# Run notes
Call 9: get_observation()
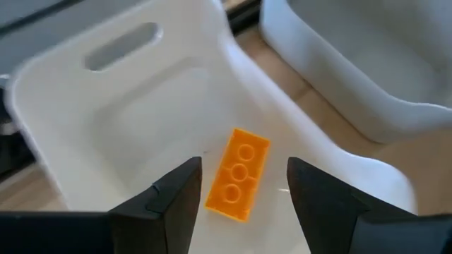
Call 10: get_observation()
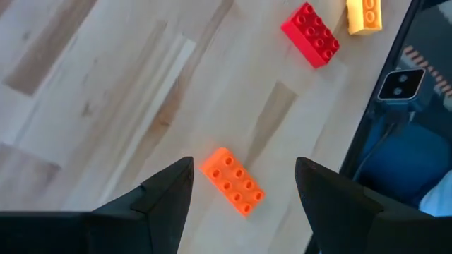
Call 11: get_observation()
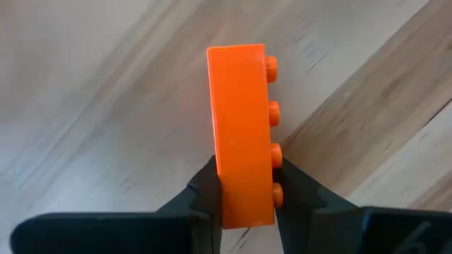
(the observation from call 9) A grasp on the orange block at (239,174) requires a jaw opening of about 31 millimeters.
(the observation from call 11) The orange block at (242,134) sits 81 millimeters from the camera.
